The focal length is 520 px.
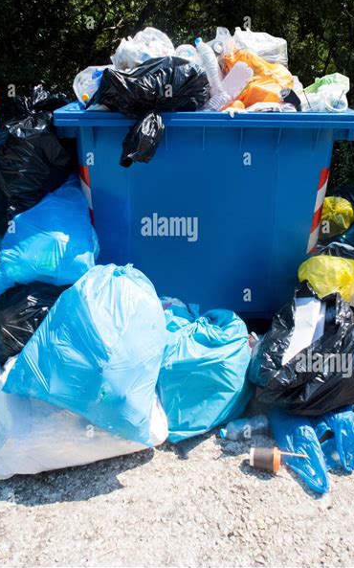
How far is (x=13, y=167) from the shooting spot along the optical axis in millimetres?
2769

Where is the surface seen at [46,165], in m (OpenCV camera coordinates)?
(-0.73, -0.66, 2.84)

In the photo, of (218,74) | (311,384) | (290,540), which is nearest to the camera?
(290,540)

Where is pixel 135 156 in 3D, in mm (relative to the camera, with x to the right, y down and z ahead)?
(-202, -618, 2477)

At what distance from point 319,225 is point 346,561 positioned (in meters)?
1.82

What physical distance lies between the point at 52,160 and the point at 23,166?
17 centimetres

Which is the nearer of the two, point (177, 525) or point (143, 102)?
point (177, 525)

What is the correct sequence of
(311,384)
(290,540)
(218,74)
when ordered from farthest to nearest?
(218,74) → (311,384) → (290,540)

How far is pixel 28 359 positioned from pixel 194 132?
4.63 feet

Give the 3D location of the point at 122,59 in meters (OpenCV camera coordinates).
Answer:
(-0.30, -1.26, 2.83)

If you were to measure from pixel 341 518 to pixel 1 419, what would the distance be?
4.88 ft

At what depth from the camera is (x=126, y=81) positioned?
2.50m

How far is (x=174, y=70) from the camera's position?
256cm

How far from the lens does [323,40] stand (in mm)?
5774

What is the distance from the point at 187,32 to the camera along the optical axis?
543 centimetres

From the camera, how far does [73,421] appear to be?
7.32 ft

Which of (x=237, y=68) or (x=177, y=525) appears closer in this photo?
(x=177, y=525)

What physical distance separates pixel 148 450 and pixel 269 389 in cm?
64

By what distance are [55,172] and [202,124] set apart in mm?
888

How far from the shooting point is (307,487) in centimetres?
232

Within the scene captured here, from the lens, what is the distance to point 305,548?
6.71 ft

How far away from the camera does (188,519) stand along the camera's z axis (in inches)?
85.0

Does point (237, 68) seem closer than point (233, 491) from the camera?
No
